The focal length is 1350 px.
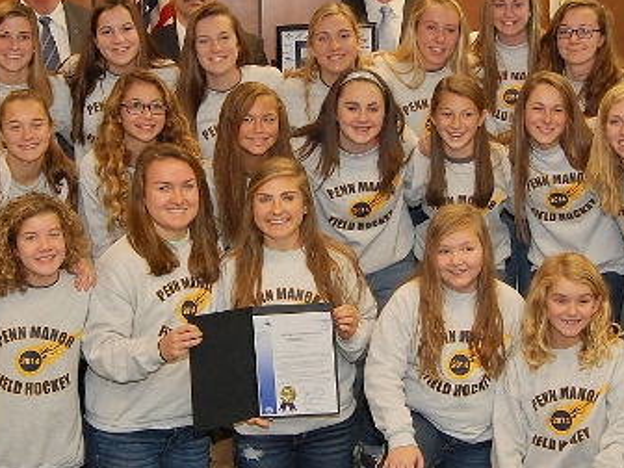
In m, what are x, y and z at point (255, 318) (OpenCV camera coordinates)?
(-0.19, 0.29, 4.60)

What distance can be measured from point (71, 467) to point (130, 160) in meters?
1.24

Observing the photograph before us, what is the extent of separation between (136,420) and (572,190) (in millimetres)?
1909

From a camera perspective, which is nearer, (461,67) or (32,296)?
(32,296)

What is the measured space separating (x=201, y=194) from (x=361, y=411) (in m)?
1.49

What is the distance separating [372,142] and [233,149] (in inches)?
22.6

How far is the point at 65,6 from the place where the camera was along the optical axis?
6686 mm

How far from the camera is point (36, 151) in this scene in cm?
506

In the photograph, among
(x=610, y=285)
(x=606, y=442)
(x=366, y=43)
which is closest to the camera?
(x=606, y=442)

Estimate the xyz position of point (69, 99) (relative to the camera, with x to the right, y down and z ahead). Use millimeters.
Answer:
(-1050, -583, 5831)

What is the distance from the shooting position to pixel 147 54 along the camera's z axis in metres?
5.90

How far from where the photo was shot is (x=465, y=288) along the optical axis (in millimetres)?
4767

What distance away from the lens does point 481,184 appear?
5332 millimetres

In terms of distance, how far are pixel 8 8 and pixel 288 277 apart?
1.78m

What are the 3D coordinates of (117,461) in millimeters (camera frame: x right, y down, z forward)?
(-689, 808, 4770)

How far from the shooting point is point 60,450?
465 centimetres

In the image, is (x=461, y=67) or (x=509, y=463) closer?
(x=509, y=463)

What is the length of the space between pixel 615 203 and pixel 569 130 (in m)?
0.37

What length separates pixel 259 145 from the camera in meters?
5.26

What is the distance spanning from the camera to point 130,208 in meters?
4.83

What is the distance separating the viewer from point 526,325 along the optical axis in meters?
4.65

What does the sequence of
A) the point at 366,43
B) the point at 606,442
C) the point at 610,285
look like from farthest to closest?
the point at 366,43
the point at 610,285
the point at 606,442

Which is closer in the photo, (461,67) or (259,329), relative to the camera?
(259,329)
